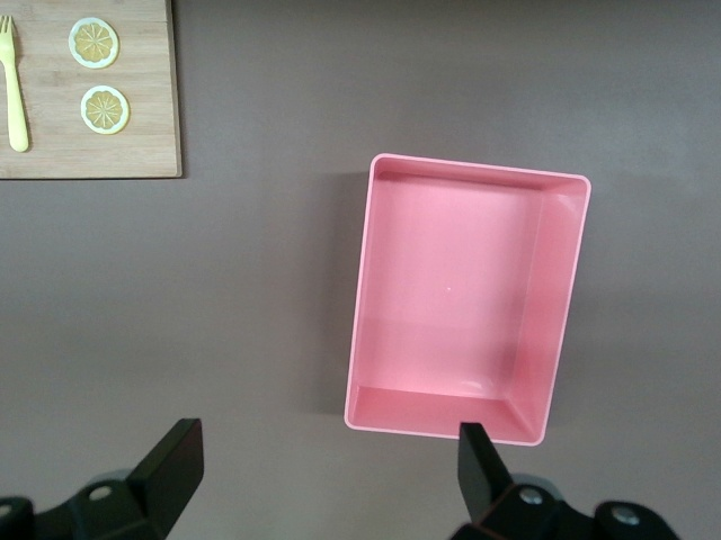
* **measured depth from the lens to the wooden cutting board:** 53.7 cm
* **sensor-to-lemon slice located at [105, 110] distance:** 54.2 cm
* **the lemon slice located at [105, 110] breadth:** 6.0 cm
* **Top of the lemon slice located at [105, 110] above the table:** 1.6 cm
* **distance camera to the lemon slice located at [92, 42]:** 52.9 cm
